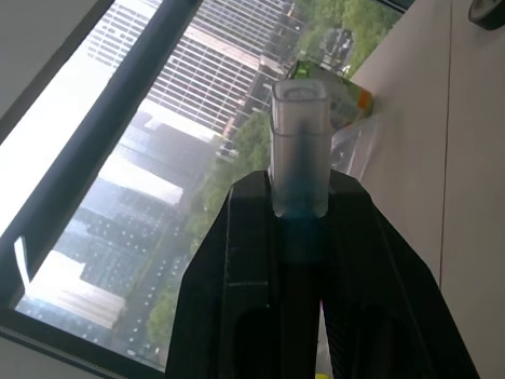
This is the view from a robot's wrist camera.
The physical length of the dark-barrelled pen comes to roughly 2.5cm.
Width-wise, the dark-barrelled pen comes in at 1.1cm.
